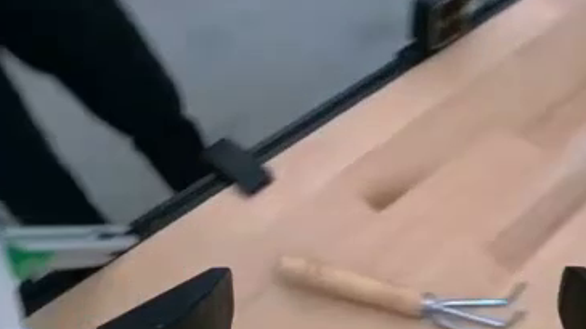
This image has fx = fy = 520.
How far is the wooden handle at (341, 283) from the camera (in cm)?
32.4
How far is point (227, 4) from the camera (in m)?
2.21
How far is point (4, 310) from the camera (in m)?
0.17
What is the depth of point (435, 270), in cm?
34.2
